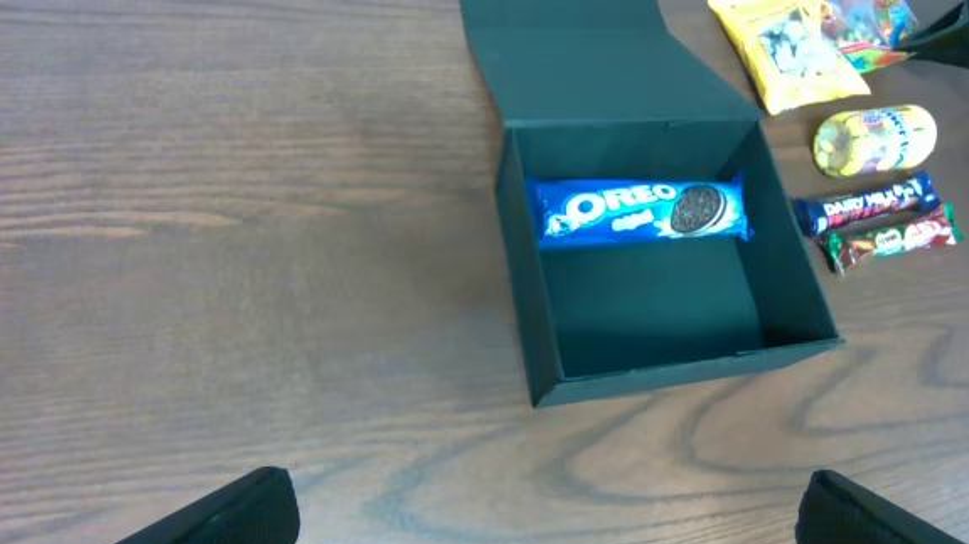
[request] Please say if the blue biscuit pack at [597, 211] is on the left or right of the tool.
[reply] right
[request] How far to go forward till I'm level with the blue biscuit pack at [597, 211]? (Unit: centimetres) Leave out the unit.
[reply] 32.4
